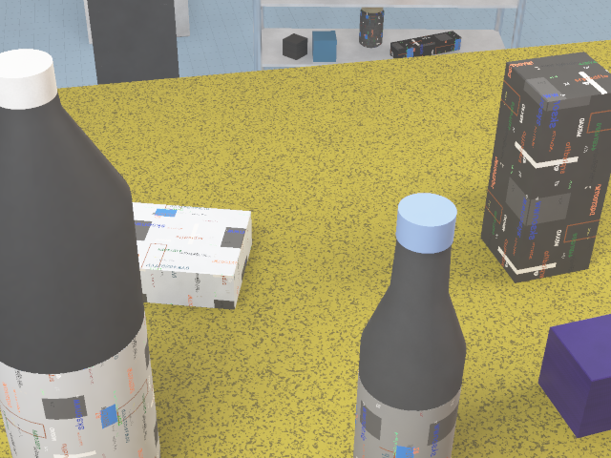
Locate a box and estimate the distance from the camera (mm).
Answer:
(549, 166), 751 mm

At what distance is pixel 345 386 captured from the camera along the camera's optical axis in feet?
2.351

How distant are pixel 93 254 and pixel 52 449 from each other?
0.134m

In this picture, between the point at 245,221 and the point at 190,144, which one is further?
the point at 190,144

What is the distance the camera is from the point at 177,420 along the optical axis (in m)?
0.688

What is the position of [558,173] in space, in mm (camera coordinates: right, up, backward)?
(196, 43, -758)

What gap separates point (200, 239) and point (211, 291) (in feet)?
0.164

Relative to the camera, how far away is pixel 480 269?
831 mm

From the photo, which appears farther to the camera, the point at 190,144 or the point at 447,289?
the point at 190,144

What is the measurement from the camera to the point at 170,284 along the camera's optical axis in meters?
0.776

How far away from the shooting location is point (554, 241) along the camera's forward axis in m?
0.801

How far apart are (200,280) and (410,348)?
0.930ft

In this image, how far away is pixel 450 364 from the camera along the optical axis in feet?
1.747

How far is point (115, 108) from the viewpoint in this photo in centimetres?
105.0

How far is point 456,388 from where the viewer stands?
54.9 cm

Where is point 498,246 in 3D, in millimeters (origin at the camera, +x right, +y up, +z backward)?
(165, -15, -834)

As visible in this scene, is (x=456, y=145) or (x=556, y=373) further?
(x=456, y=145)

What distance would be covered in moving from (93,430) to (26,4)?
2885 millimetres
